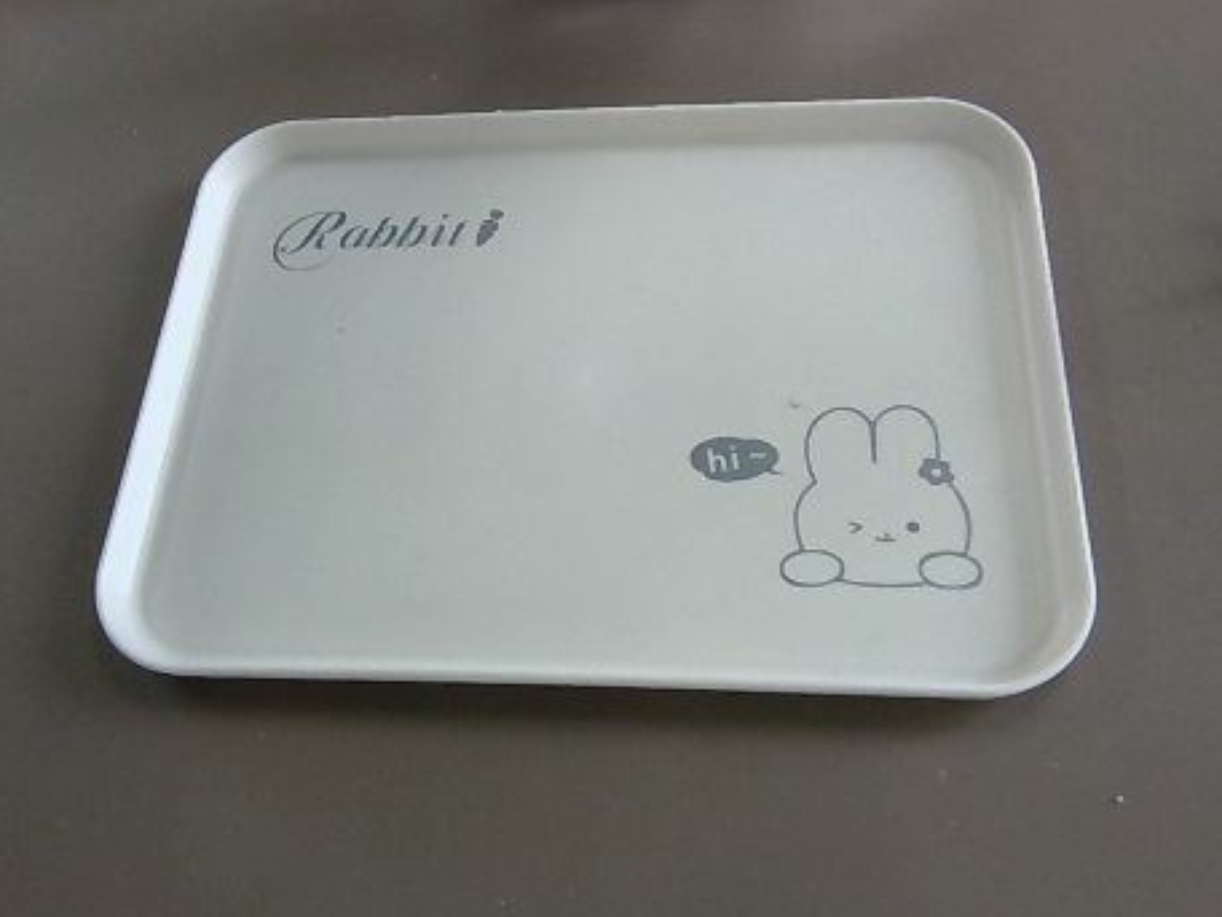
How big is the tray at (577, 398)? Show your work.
Real size ≈ 30.8 cm
Edges: (146, 398), (1065, 398)
Size in the image = 1065 − 146 = 919 px
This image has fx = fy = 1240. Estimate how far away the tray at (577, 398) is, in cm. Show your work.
Depth = focal length × real size ÷ size in the image = 1240 × 30.8 ÷ 919 = 41.6 cm
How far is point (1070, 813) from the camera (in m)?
0.341
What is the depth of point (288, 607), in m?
0.399
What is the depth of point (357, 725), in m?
0.379
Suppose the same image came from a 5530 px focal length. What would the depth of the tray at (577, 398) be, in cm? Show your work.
Depth = focal length × real size ÷ size in the image = 5530 × 30.8 ÷ 919 = 185.3 cm
